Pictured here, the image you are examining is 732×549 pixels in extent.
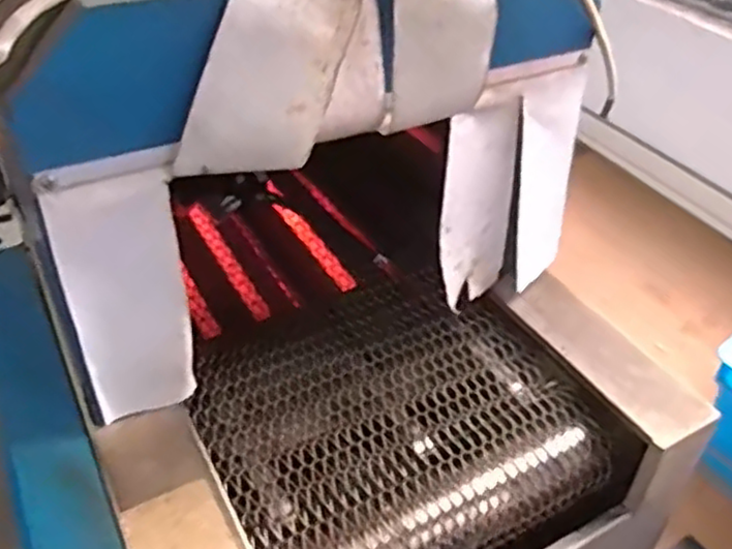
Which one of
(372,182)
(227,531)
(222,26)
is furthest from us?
(372,182)

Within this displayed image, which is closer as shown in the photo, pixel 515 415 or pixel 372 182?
pixel 515 415

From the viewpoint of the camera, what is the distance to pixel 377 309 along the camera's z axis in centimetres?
70.6

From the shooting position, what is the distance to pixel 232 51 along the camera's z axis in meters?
0.422

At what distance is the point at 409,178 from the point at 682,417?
39.8cm

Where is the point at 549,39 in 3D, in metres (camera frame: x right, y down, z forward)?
(0.147, -0.188, 0.556)

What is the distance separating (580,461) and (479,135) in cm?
28.5

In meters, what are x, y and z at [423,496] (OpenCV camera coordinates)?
(0.044, 0.170, 0.548)

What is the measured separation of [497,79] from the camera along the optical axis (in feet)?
1.820

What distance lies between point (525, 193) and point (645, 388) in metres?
0.199

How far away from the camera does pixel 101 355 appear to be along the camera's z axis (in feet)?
1.653

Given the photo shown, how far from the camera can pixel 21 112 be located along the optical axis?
39.6 cm

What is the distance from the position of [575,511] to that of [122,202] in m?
0.435

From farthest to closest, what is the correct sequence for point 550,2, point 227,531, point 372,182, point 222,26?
point 372,182, point 550,2, point 227,531, point 222,26

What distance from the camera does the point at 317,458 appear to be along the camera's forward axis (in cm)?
56.9

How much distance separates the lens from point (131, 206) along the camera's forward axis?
0.451 meters

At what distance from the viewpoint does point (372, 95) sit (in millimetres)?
478

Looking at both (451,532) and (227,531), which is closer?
(227,531)

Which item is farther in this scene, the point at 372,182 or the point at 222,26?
the point at 372,182

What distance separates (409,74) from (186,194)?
36.6 centimetres

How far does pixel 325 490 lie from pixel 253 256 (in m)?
0.366

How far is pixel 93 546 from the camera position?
47.2 centimetres

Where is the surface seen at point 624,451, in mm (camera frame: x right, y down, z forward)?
(226, 154, 618)
